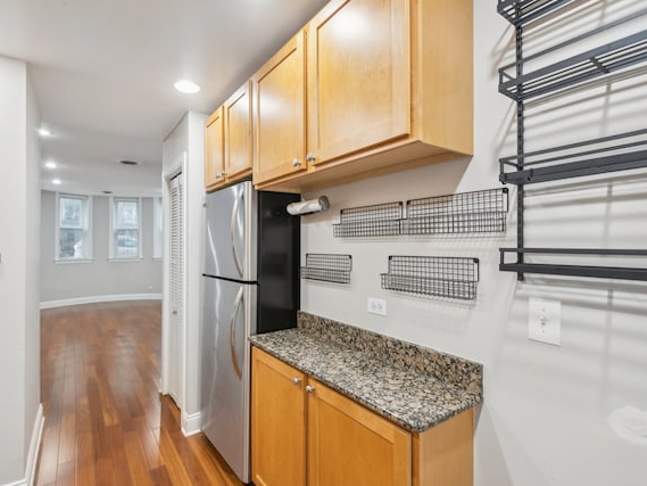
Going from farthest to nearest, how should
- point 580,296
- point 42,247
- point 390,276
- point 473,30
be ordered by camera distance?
point 42,247 → point 390,276 → point 473,30 → point 580,296

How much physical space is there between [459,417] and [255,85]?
6.28 ft

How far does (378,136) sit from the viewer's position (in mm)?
1231

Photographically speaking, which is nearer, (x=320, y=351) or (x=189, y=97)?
(x=320, y=351)

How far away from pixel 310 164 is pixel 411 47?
2.04ft

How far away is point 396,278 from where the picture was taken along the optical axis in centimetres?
160

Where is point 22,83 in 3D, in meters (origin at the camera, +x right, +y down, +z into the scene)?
(-1.80, -0.95, 1.94)

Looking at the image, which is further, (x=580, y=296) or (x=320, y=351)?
(x=320, y=351)

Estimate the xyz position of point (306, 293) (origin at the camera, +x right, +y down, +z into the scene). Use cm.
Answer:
(-11, 32, 217)

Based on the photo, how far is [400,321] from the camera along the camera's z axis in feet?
5.21

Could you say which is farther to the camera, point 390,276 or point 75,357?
point 75,357

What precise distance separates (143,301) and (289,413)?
7.99 metres

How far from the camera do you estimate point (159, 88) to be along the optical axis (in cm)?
235

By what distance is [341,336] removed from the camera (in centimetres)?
186

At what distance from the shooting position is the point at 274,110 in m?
1.79

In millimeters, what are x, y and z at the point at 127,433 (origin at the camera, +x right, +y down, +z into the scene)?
(-1524, 1476, 2571)

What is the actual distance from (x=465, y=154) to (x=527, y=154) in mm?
231

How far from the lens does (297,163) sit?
1612mm

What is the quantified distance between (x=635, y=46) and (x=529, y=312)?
2.62 ft

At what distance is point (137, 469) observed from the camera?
2157 mm

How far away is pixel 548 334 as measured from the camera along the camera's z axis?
3.69 feet

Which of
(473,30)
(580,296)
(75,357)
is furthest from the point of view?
(75,357)

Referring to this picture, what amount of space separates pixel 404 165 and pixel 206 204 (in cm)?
160
